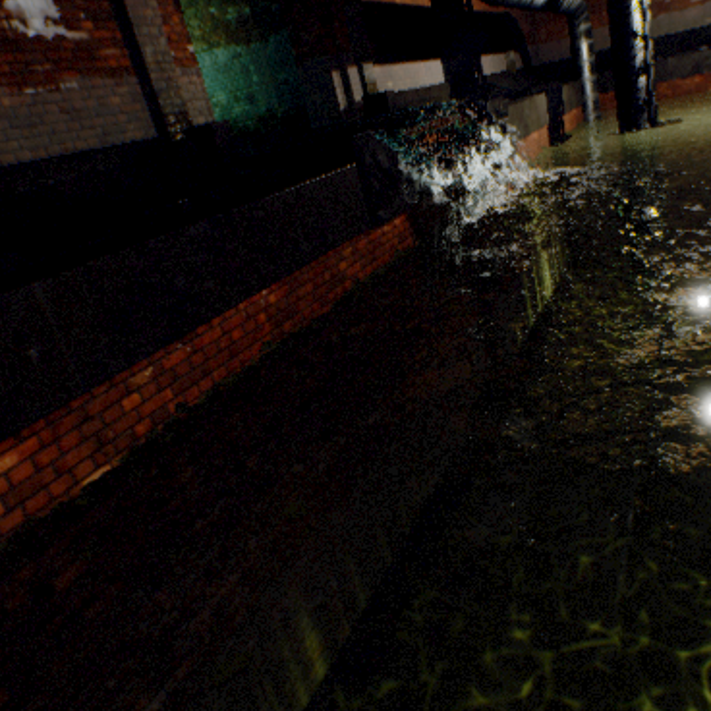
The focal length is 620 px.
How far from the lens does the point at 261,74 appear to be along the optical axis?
11902 millimetres

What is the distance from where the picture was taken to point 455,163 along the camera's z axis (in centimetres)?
934

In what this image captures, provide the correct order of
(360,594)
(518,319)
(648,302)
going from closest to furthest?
(360,594) < (518,319) < (648,302)

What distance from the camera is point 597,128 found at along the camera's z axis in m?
17.9

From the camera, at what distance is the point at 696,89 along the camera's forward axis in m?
18.7

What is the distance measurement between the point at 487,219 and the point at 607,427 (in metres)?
3.99

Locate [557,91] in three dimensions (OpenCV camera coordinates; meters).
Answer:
(5.08, -6.57, 14.75)

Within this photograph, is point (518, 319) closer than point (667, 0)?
Yes

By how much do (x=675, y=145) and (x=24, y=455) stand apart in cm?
2177

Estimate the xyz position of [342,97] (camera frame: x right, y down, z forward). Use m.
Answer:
(-0.15, -4.51, 10.78)

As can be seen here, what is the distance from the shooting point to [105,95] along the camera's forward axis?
6.74 m

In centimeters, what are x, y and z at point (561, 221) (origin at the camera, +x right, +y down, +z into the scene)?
(524, -339, 1498)

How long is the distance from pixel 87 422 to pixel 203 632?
1845 millimetres

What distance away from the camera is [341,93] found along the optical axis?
1072 centimetres

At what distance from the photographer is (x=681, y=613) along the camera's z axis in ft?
21.1

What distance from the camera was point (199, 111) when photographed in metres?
7.72

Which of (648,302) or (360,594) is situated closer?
(360,594)

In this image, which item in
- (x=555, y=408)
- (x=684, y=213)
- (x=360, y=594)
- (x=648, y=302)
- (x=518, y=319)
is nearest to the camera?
(x=360, y=594)

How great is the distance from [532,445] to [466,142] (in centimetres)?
475

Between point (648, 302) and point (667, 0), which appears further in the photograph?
point (667, 0)

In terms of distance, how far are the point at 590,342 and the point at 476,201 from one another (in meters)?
4.43

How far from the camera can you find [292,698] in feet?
18.1

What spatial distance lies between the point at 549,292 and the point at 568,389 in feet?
12.3
